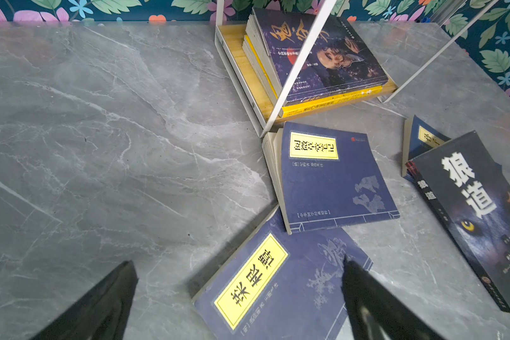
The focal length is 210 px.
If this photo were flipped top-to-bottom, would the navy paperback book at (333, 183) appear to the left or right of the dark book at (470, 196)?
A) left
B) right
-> A
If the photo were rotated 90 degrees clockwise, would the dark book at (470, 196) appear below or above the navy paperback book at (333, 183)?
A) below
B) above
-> A
